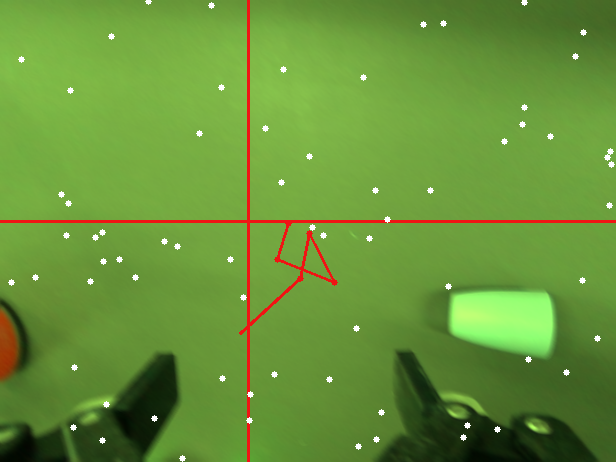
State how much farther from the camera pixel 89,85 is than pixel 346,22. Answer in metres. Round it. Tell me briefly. Pixel 89,85 is farther by 0.11 metres.
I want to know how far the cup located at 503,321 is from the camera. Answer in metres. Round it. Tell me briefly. It's roughly 0.43 metres from the lens.
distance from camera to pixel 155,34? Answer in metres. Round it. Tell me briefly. It's 0.54 metres away.
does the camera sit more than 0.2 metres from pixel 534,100 Yes
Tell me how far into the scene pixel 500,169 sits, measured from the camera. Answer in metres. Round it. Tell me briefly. Estimated at 0.46 metres.
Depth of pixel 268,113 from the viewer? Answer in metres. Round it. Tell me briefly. The camera is 0.52 metres from pixel 268,113.
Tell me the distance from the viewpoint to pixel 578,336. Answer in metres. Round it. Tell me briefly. That's 0.47 metres.
